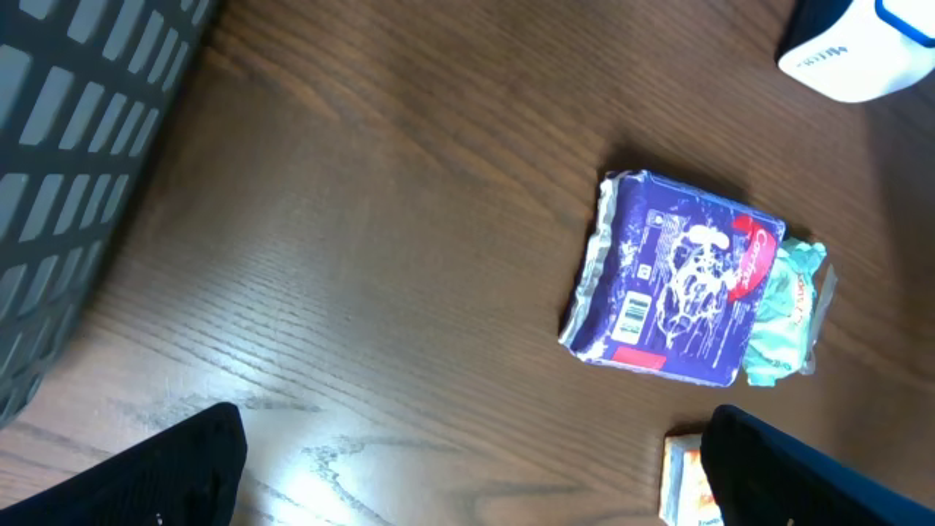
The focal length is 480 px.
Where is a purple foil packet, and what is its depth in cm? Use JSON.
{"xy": [680, 256], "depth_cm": 30.2}
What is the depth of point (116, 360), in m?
0.291
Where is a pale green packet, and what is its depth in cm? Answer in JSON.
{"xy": [786, 326], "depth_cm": 34.9}
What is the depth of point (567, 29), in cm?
32.8
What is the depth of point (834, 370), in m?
0.420
